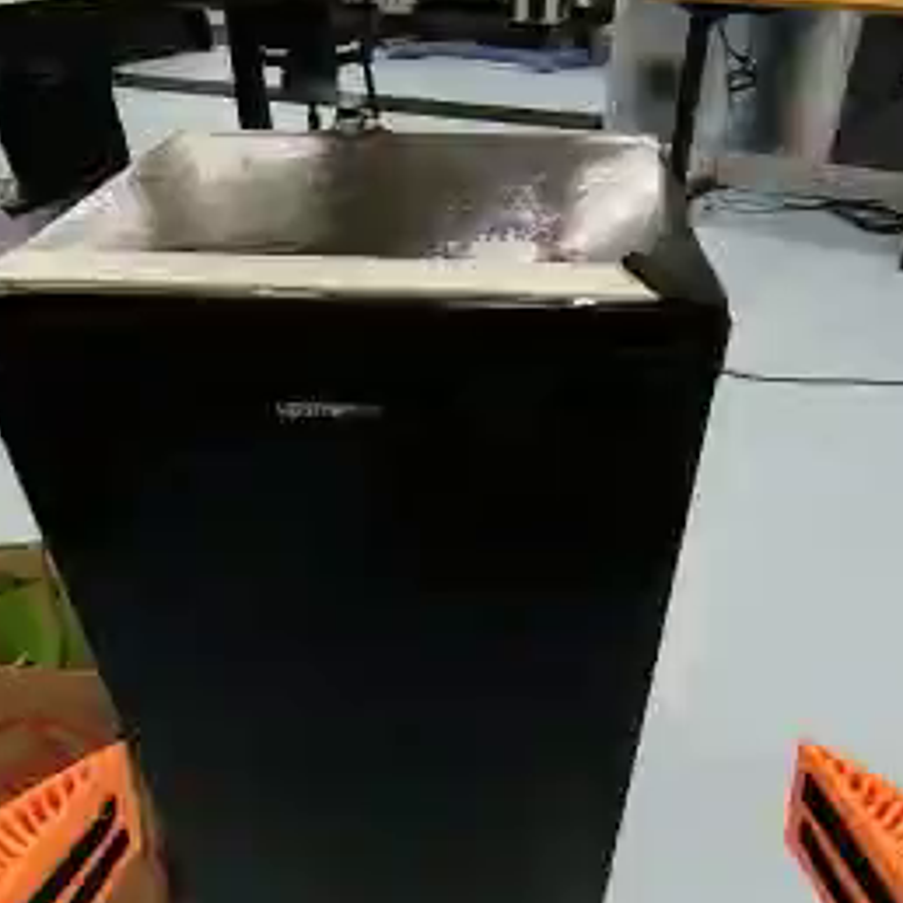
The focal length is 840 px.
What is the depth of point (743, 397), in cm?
196.5
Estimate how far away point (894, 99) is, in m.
2.75
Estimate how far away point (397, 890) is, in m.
0.86
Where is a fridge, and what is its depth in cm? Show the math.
Location: (351, 624)
Opposite edges: (50, 551), (680, 551)
Size in pixels = 680 − 50 = 630 px
True size ≈ 44.0 cm
Distance = focal length × true size ÷ size in pixels = 840 × 44.0 ÷ 630 = 58.7 cm
